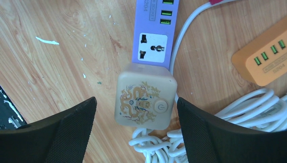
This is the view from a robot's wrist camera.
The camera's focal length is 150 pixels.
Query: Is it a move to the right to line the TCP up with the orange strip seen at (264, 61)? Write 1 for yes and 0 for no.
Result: 1
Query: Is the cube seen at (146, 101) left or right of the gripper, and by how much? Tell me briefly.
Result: I'd say 0.4 inches right.
